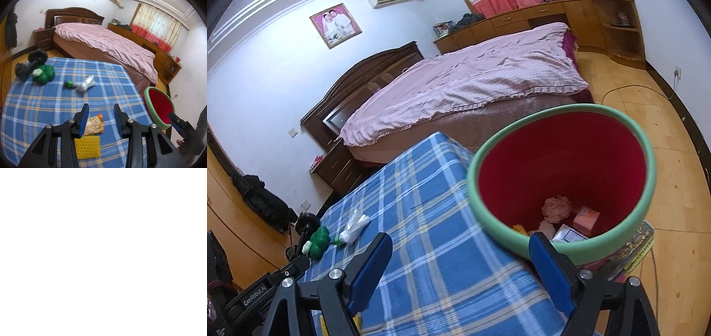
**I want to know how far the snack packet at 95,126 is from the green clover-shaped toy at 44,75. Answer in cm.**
23.0

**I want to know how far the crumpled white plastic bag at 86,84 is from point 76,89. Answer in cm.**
4.2

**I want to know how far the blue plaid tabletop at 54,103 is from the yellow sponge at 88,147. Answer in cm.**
15.2

